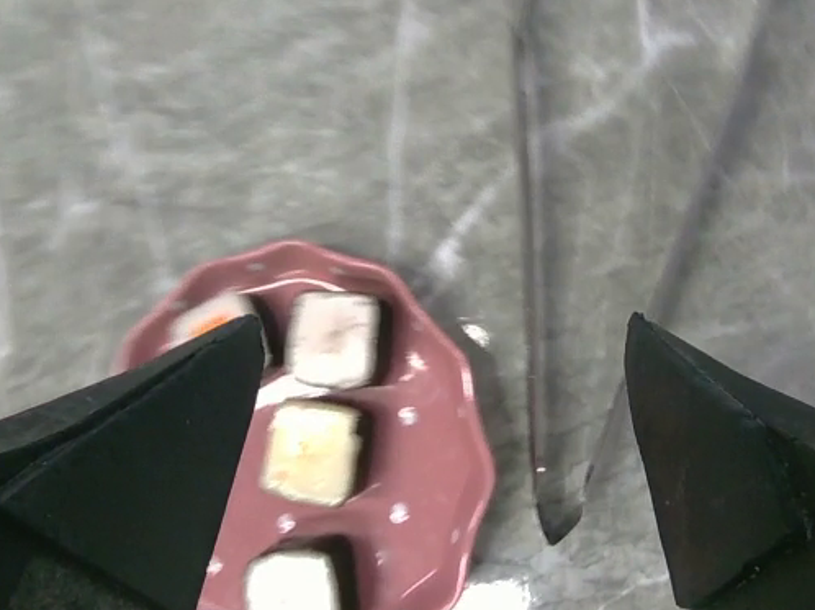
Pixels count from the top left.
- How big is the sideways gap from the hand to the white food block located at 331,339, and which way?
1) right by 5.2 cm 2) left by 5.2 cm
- 2) left by 5.2 cm
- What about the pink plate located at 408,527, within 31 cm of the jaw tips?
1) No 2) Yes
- 2) Yes
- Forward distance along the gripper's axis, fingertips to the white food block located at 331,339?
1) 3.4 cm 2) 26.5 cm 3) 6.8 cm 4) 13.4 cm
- 3) 6.8 cm
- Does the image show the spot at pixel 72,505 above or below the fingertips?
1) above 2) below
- 2) below
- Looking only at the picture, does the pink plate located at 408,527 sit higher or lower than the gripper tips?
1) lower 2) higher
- 1) lower
